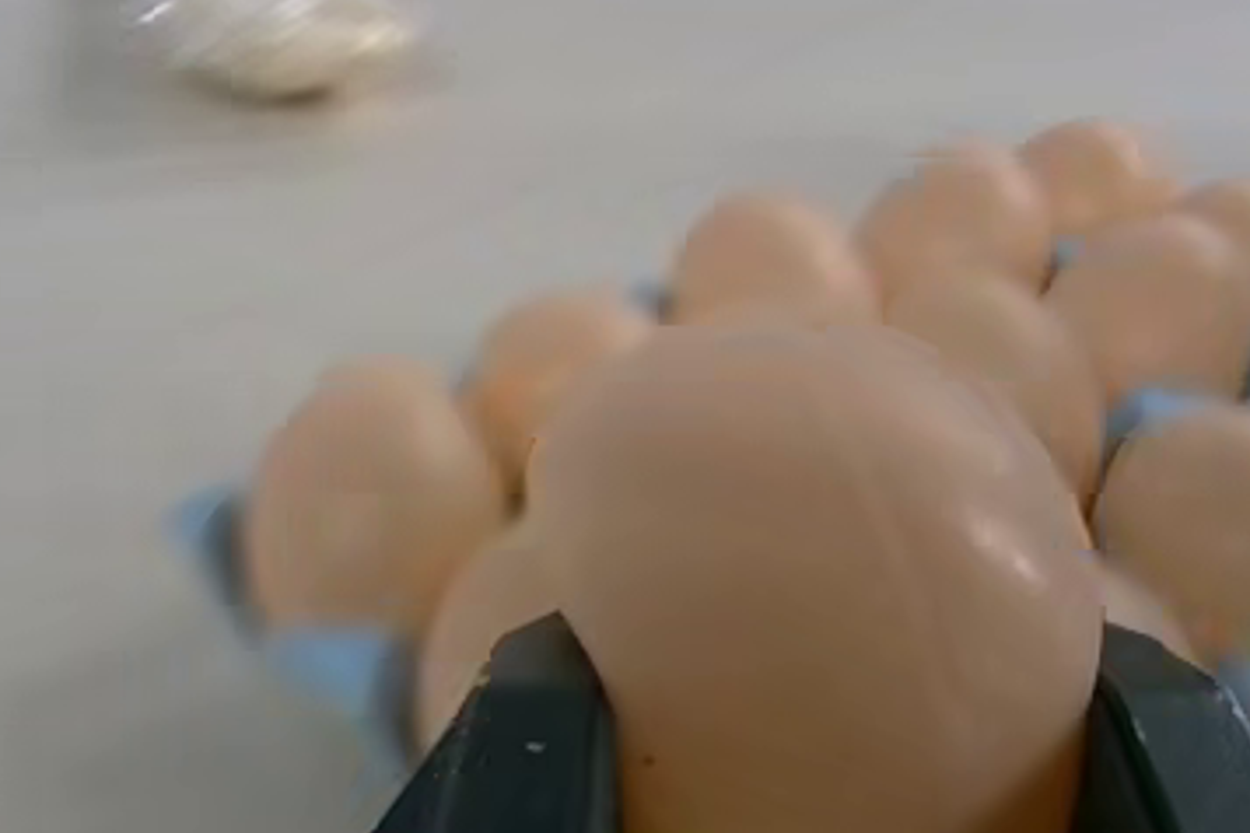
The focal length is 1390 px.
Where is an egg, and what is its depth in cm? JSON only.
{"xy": [828, 582], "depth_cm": 7.6}
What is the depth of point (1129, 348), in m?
0.251
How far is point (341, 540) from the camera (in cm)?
20.1
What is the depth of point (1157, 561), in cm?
20.7
